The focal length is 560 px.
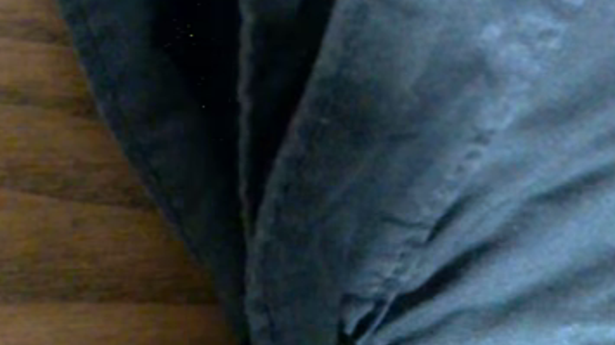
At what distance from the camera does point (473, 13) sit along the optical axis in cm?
11.8

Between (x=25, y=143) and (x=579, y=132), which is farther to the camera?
(x=579, y=132)

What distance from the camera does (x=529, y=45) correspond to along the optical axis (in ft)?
0.41

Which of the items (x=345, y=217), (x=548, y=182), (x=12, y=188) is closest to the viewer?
(x=12, y=188)

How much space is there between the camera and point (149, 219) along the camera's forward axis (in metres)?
0.09

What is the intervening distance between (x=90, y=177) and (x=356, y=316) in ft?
0.18

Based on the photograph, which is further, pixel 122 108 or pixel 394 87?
pixel 394 87

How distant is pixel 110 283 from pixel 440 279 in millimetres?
64

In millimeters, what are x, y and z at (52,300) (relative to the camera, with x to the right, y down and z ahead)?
(-39, 20, 85)

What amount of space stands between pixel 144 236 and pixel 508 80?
0.268 feet

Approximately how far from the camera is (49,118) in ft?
0.27

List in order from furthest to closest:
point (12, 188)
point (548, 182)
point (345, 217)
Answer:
point (548, 182) → point (345, 217) → point (12, 188)

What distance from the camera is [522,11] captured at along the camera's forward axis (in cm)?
12.3

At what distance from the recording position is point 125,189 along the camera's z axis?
0.290 feet

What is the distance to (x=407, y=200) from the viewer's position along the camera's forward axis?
0.364ft

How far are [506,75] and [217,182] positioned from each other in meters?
0.07

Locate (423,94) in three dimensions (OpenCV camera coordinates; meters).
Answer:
(0.023, -0.016, 0.113)

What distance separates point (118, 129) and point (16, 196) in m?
0.02

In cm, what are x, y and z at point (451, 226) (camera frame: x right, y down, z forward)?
(2.9, 1.1, 11.5)

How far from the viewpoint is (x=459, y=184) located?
0.12 meters

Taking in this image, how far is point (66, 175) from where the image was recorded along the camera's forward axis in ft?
0.28

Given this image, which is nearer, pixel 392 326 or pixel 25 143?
pixel 25 143

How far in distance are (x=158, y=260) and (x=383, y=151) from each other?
0.152ft
